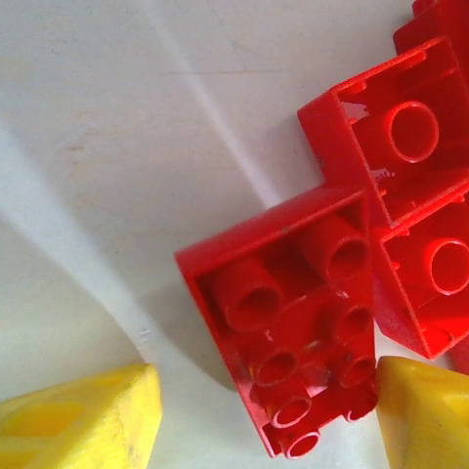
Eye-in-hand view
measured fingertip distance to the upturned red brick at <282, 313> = 32 mm
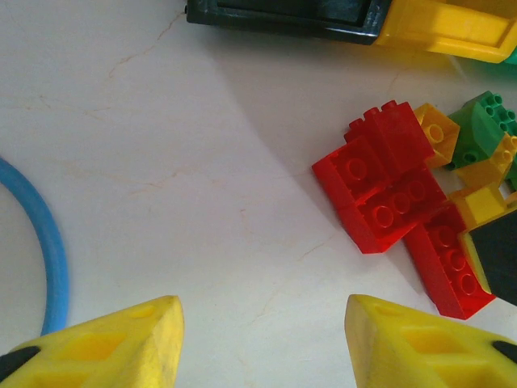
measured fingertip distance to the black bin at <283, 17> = 160 mm
